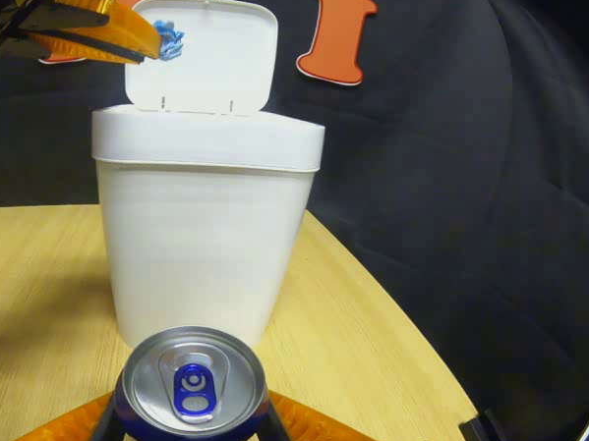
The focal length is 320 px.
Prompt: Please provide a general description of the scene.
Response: A white bin with its lid raised stands on a light wooden table in front of a dark cloth backdrop. A drinks can with a blue tab is held in the foreground between orange gripper fingers. At the upper left, another orange gripper holds a small crumpled blue item near the open lid.

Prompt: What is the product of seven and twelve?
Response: Eighty-four

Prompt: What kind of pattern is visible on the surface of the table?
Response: A light wood grain

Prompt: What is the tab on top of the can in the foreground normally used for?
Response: It is normally used to open the can so that its contents can be poured or drunk.

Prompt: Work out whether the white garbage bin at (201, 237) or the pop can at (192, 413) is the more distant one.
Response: The white garbage bin.

